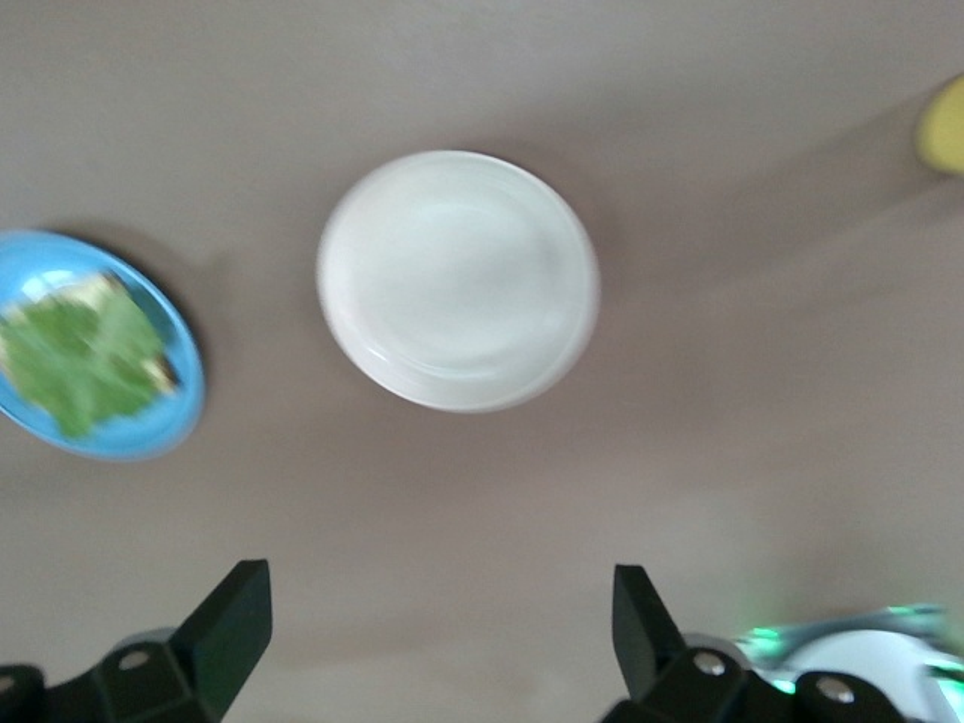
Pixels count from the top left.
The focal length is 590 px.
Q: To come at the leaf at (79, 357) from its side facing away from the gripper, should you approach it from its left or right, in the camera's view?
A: left
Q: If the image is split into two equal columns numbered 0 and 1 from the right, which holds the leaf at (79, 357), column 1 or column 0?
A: column 1
